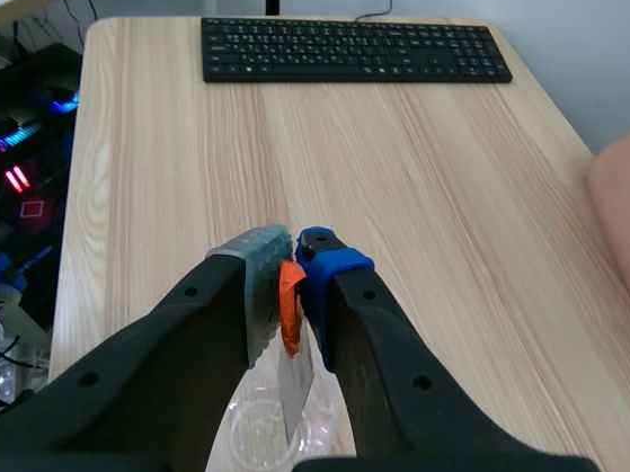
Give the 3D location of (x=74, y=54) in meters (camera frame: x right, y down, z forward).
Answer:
(-0.493, -0.373, 0.916)

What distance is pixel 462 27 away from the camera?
0.63 metres

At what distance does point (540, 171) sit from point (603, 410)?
271 millimetres

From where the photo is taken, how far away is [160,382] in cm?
7.3

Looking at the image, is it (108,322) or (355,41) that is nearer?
(108,322)

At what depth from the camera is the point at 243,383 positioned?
13.36 inches

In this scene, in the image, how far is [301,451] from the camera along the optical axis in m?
0.32

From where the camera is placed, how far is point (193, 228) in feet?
1.36

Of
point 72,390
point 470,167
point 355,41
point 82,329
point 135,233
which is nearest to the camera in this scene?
point 72,390

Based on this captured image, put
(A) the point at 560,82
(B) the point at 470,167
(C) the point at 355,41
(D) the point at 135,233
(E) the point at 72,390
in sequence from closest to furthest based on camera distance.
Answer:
(E) the point at 72,390 → (D) the point at 135,233 → (B) the point at 470,167 → (C) the point at 355,41 → (A) the point at 560,82

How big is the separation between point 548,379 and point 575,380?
0.082 feet

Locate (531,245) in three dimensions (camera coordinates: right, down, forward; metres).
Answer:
(0.223, 0.009, 0.442)

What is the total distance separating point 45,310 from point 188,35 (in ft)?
2.54

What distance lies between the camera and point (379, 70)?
0.57 m

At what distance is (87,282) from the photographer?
37.4cm

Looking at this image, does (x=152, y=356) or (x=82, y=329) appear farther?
(x=82, y=329)

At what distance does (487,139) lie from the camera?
52.9 centimetres

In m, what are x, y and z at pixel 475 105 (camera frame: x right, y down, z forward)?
(0.209, -0.171, 0.563)

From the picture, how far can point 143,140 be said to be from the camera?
0.47 metres

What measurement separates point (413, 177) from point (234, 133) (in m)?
0.20

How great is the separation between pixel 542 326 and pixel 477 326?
6.3 cm

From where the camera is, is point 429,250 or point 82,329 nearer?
point 82,329

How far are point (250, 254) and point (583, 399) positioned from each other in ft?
1.21
